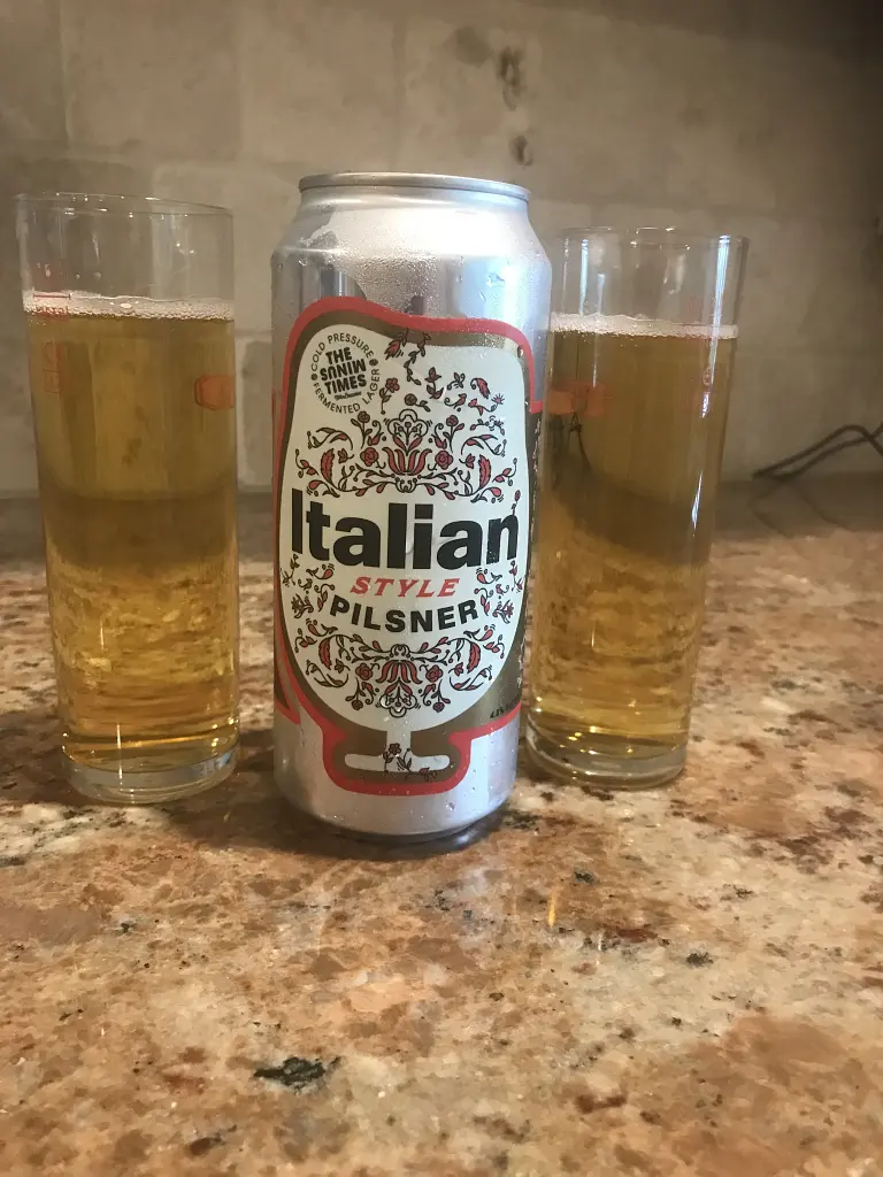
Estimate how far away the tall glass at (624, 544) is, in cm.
27.6
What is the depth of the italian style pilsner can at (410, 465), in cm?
24.3
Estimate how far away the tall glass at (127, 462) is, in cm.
25.6
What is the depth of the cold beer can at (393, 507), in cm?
24.3
